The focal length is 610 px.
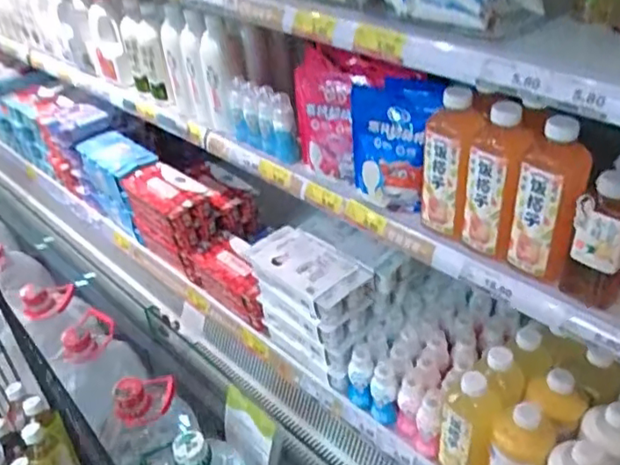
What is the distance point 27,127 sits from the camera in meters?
2.269

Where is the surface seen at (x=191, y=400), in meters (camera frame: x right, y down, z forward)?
(-0.293, 0.418, 1.525)

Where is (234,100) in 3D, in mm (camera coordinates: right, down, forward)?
(-170, -300, 1392)

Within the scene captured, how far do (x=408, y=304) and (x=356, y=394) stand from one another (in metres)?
0.219

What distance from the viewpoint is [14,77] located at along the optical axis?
2.613 m

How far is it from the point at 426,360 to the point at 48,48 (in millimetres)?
1778

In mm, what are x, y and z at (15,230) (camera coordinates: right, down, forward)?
(-1065, -8, 2221)

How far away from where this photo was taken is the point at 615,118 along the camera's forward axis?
0.685m

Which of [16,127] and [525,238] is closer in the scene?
[525,238]

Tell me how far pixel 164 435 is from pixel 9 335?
0.559 m

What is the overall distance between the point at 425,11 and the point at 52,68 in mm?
1762

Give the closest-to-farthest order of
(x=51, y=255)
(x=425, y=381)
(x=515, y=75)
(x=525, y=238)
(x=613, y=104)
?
(x=613, y=104) < (x=515, y=75) < (x=525, y=238) < (x=425, y=381) < (x=51, y=255)

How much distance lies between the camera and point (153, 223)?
1.630 m

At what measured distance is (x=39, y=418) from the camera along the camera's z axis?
1.080 metres

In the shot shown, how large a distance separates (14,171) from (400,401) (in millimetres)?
2044

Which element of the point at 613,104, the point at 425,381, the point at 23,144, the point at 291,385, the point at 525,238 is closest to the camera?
the point at 613,104

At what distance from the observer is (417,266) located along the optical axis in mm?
1293

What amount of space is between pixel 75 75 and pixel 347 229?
1.230 m

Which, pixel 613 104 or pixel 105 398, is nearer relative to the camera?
pixel 613 104

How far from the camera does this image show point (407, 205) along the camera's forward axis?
1.076 m

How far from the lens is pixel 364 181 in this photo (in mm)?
1117

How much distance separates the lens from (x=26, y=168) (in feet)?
7.991

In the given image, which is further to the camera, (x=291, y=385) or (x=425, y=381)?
(x=291, y=385)
